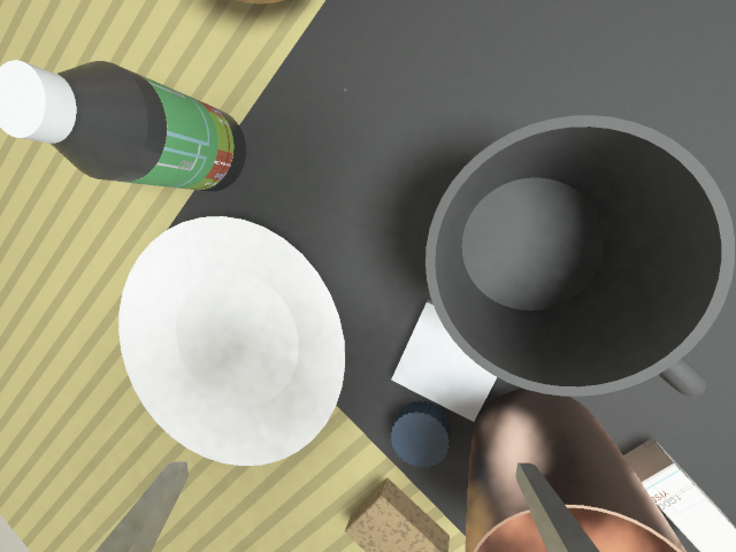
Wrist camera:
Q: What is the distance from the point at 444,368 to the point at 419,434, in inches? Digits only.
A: 1.8
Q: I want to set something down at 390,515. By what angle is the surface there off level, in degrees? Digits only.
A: 1
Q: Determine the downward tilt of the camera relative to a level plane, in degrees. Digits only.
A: 73
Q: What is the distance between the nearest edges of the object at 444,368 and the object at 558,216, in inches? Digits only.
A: 0.5
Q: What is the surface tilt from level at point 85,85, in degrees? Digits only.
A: 58
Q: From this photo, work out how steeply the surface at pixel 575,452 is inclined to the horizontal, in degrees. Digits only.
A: 89
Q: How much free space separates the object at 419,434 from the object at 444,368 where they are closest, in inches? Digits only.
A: 0.2
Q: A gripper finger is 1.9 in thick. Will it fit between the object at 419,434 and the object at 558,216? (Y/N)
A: Y
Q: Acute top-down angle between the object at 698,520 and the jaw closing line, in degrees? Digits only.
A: 46
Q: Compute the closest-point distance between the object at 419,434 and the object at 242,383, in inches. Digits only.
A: 1.5
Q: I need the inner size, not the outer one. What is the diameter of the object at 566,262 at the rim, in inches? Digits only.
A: 3.6
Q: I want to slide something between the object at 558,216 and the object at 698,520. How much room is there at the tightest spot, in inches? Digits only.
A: 2.3
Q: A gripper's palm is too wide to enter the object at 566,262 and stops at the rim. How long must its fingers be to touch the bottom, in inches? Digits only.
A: 3.8
